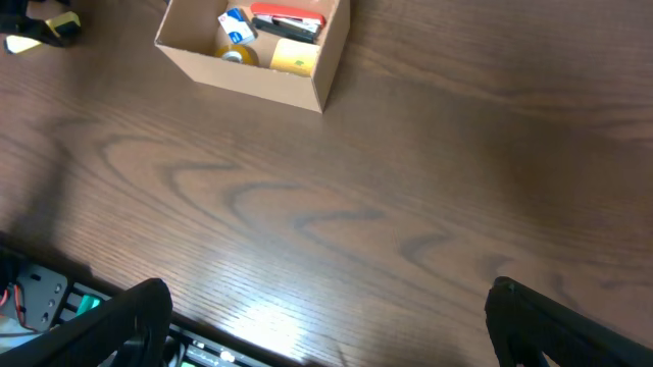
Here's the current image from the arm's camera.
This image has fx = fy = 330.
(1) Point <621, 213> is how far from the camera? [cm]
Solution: about 38.7 cm
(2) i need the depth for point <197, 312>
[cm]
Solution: about 41.1 cm
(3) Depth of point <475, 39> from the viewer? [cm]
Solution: about 44.1 cm
